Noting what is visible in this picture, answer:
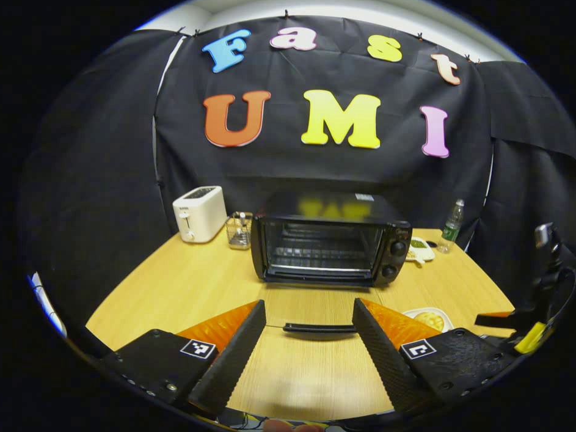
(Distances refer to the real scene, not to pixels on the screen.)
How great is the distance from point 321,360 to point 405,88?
105.3 centimetres

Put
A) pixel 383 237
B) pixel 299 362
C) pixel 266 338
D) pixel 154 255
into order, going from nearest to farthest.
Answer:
pixel 299 362 < pixel 266 338 < pixel 383 237 < pixel 154 255

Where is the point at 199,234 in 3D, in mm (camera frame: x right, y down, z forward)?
(-272, 63, 551)

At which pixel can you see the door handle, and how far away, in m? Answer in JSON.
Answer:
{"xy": [320, 328], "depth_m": 0.273}

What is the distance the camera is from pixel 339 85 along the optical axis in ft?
2.016

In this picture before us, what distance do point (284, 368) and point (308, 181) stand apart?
2.271ft

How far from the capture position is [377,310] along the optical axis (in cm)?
11.1

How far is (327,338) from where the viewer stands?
27.0 cm

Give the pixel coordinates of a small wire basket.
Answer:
[239,230]

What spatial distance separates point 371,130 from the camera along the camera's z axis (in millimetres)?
666

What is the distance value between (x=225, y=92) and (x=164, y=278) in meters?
0.805

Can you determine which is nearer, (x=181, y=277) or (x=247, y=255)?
(x=181, y=277)

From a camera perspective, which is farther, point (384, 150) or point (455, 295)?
point (384, 150)

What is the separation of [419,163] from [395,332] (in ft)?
2.717

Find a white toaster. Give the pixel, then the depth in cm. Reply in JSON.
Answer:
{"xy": [200, 213], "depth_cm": 53.2}

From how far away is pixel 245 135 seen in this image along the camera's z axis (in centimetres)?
71.8

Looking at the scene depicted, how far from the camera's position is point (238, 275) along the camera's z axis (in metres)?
0.437

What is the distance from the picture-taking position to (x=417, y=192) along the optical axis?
0.703 metres

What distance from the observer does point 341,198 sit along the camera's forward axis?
458mm

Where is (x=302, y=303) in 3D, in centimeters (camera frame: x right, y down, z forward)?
(2.3, 19.9, 35.3)
